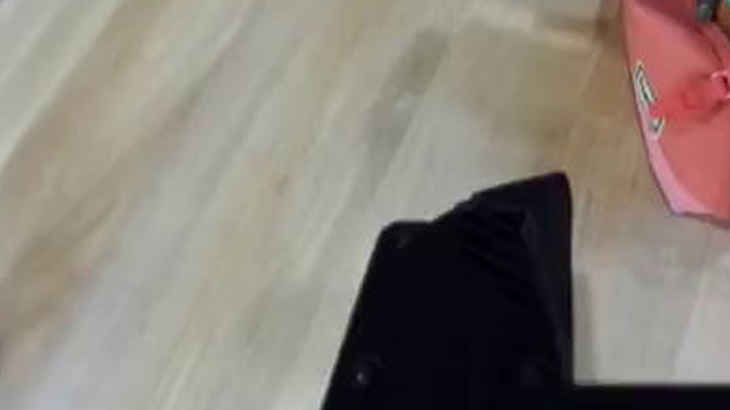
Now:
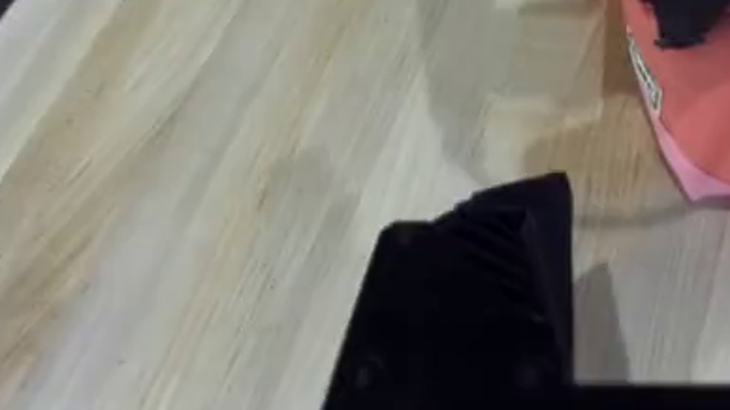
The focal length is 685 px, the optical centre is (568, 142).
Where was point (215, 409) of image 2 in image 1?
[235, 377]
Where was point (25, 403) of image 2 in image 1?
[47, 360]
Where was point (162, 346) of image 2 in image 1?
[183, 316]
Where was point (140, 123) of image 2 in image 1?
[159, 99]
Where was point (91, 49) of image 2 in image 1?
[108, 21]
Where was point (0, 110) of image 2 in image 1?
[15, 73]
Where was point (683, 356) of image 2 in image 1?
[665, 355]
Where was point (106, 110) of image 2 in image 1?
[125, 83]
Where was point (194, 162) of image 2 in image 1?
[215, 143]
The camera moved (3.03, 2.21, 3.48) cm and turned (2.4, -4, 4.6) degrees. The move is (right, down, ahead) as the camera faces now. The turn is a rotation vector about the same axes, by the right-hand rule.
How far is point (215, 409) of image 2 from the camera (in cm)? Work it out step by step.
Same point in image 1: (235, 377)
Lens distortion: small
Without the rotation = (235, 377) rotated by (-2.4, 4, -4.6) degrees = (308, 426)
Shift in x = 308 - 215 = 93 px
Pixels from centre = 308 - 568 = -260 px
Depth = (focal length · move right - pixels from centre · move ahead) / shift = (685 · 3.03 - (-260) · 3.48) / 93 = (2075.55 - (-904.8)) / 93 = 2980.35 / 93 = 32.0 cm
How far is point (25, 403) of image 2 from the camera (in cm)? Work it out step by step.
Same point in image 1: (47, 360)
Lens distortion: small
Without the rotation = (47, 360) rotated by (-2.4, 4, -4.6) degrees = (131, 419)
Shift in x = 131 - 25 = 106 px
Pixels from centre = 131 - 568 = -437 px
Depth = (focal length · move right - pixels from centre · move ahead) / shift = (685 · 3.03 - (-437) · 3.48) / 106 = (2075.55 - (-1520.76)) / 106 = 3596.31 / 106 = 33.9 cm
